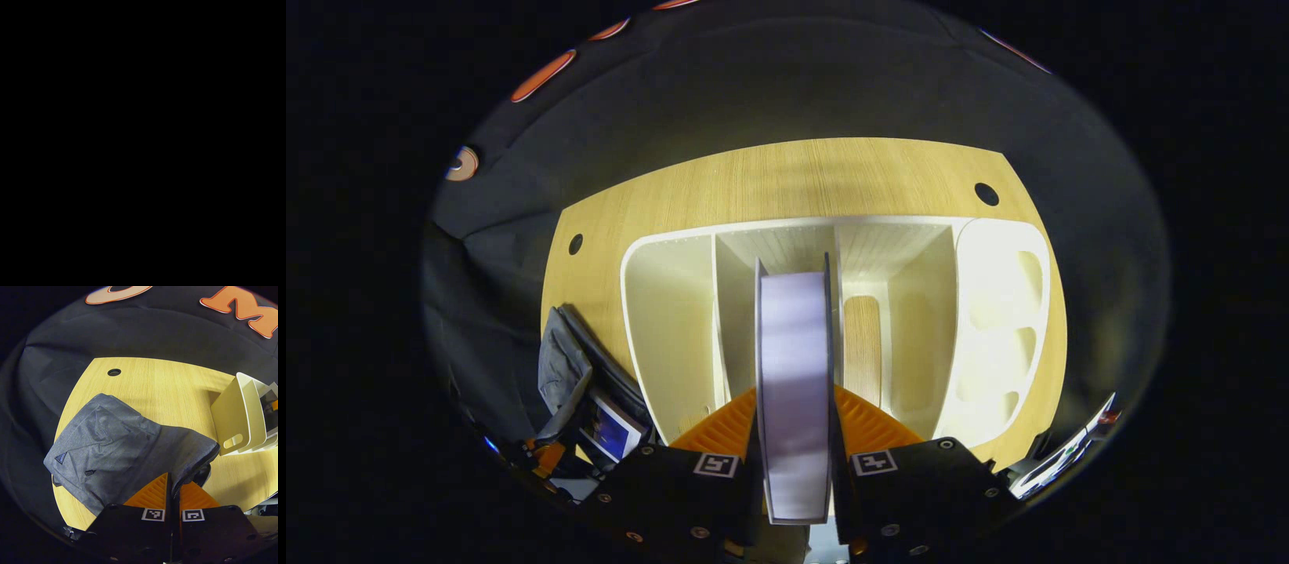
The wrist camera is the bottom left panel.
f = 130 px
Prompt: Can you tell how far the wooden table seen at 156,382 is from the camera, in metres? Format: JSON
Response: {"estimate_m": 0.447}

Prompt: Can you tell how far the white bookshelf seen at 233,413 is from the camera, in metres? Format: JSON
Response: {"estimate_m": 0.280}

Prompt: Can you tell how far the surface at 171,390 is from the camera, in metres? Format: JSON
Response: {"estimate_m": 0.431}

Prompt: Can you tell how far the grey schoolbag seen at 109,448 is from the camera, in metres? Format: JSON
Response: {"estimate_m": 0.293}

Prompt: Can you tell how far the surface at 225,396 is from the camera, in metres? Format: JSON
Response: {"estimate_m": 0.320}

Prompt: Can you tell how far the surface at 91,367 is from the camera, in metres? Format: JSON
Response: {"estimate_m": 0.493}

